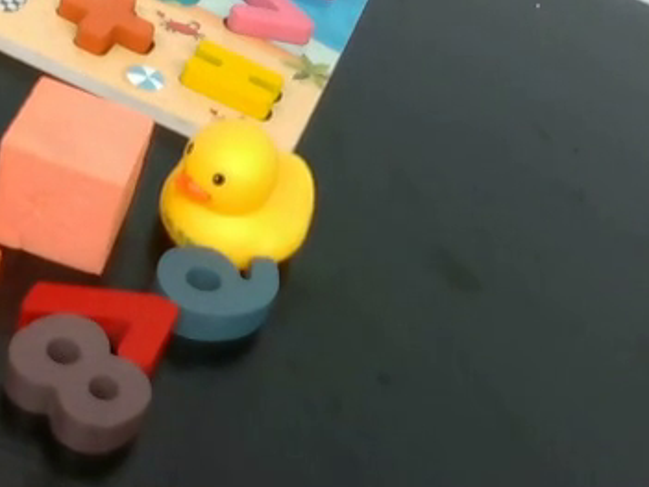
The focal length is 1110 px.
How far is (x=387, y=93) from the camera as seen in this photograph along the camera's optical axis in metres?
0.45

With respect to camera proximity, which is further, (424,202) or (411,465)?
(424,202)

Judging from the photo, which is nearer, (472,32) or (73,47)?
(73,47)

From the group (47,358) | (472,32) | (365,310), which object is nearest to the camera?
(47,358)

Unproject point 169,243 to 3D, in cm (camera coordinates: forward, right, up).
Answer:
(34.9, -4.9, 0.0)

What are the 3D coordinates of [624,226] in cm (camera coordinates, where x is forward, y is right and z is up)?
(43.9, 11.7, 0.6)

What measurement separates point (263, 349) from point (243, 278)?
22mm

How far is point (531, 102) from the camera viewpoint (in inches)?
18.89

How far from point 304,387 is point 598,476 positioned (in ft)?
0.31

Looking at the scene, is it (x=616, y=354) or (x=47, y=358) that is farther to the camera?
(x=616, y=354)

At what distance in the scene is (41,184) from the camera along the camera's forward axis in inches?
12.29

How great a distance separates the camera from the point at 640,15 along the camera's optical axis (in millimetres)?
575

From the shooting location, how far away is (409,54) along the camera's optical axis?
0.47 meters

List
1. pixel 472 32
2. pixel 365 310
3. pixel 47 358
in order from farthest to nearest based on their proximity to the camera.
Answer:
pixel 472 32
pixel 365 310
pixel 47 358

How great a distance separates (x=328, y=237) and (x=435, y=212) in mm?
50

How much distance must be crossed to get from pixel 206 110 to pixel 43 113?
8.6cm

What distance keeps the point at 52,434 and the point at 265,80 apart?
17.2 cm

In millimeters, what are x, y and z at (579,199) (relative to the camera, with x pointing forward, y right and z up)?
(442, 100, 17)

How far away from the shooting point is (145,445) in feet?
0.96

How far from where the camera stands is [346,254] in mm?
373

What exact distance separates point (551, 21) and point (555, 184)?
0.13m

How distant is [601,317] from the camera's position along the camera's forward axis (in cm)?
39.5

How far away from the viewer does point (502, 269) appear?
0.40 metres
